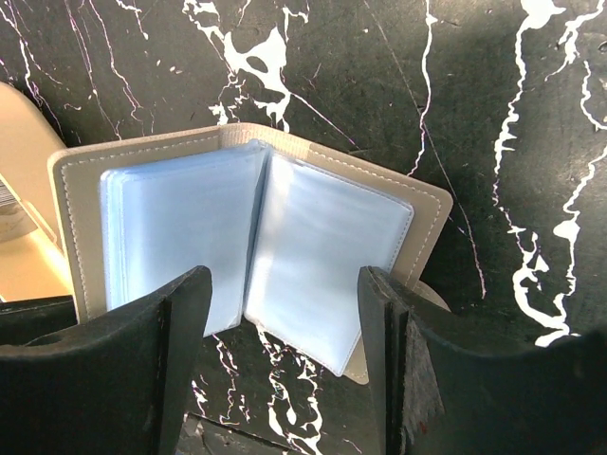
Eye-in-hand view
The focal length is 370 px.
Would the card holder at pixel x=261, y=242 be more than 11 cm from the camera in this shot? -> Yes.
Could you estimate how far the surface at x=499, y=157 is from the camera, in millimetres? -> About 123 mm from the camera.
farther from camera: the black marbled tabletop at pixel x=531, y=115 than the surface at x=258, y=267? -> No.
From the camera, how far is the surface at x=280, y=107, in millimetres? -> Its depth is about 148 mm.
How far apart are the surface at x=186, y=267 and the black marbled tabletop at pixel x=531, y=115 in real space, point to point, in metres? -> About 0.131 m.
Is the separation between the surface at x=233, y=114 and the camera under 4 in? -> No.
